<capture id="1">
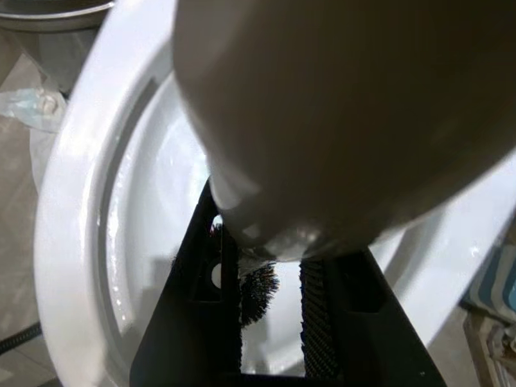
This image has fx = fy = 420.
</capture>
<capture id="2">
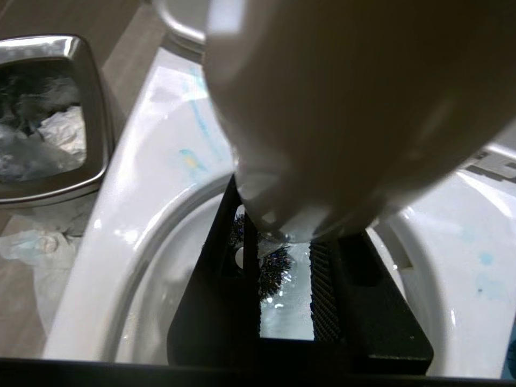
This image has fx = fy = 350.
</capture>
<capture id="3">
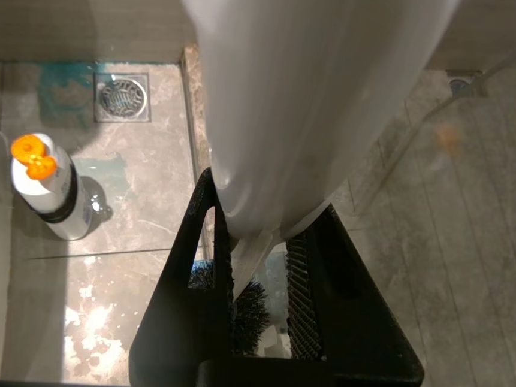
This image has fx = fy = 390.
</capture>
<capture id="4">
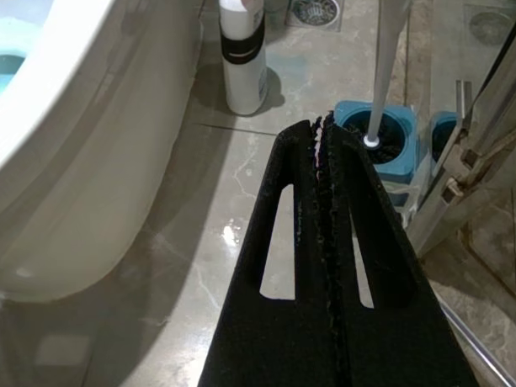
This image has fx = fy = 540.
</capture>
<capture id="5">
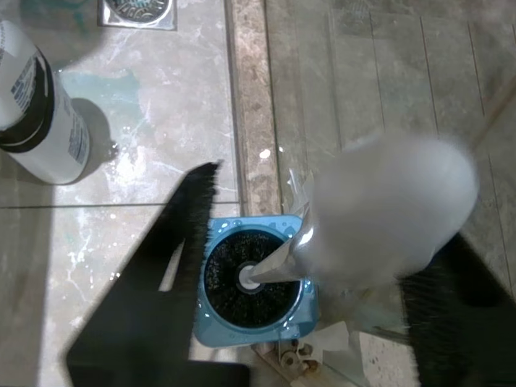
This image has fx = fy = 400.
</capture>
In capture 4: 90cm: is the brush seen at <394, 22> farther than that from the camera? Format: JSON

{"value": false}

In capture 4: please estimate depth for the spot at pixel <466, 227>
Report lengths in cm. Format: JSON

{"value_cm": 76.3}

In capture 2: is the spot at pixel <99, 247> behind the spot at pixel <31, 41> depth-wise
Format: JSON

{"value": false}

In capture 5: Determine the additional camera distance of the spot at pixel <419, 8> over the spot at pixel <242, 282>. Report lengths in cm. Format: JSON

{"value_cm": 28.9}

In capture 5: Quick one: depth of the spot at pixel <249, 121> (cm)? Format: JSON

{"value_cm": 48.7}

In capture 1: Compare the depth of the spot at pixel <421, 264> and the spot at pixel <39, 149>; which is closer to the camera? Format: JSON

{"value": "spot at pixel <421, 264>"}

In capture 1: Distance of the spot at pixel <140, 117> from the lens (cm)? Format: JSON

{"value_cm": 38.7}

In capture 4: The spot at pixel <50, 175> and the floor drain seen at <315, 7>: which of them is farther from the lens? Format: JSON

{"value": "floor drain seen at <315, 7>"}

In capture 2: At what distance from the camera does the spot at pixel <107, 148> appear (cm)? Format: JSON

{"value_cm": 42.5}

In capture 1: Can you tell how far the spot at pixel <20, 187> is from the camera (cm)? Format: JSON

{"value_cm": 71.0}

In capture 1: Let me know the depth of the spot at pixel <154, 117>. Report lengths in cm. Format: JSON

{"value_cm": 40.8}

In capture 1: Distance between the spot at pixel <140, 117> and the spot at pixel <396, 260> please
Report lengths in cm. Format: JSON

{"value_cm": 27.3}

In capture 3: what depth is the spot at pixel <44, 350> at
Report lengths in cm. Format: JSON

{"value_cm": 54.5}

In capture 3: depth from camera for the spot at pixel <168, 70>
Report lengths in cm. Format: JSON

{"value_cm": 74.6}

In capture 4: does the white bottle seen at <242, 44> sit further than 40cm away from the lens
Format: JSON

{"value": true}

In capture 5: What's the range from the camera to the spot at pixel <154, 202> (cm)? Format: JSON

{"value_cm": 48.7}

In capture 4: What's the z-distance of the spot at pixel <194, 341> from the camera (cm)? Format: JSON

{"value_cm": 72.3}

